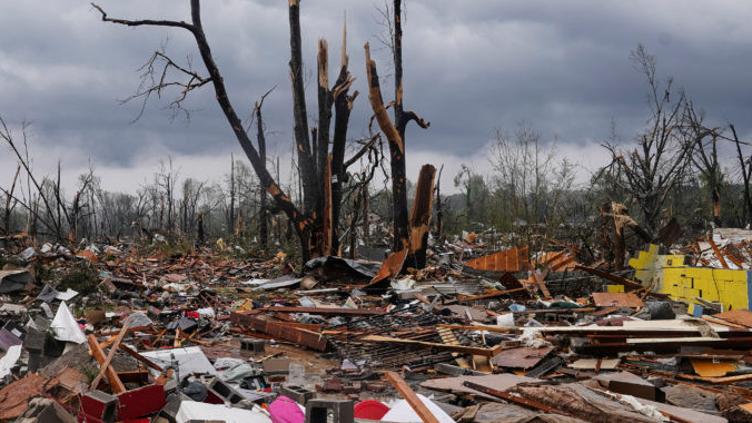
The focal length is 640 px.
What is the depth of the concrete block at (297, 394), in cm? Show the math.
Opposite edges: (280, 387), (309, 400)
Real size ≈ 28.1 cm
Apparent size = √((309 − 280)² + (400 − 387)²) = 32 px
Distance from the camera = focal length × real size / apparent size = 640 × 28.1 / 32 = 562.0 cm
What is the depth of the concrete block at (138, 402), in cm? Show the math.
Opposite edges: (116, 408), (166, 396)
Real size ≈ 37.9 cm
Apparent size = √((166 − 116)² + (408 − 396)²) = 51 px
Distance from the camera = focal length × real size / apparent size = 640 × 37.9 / 51 = 475.6 cm
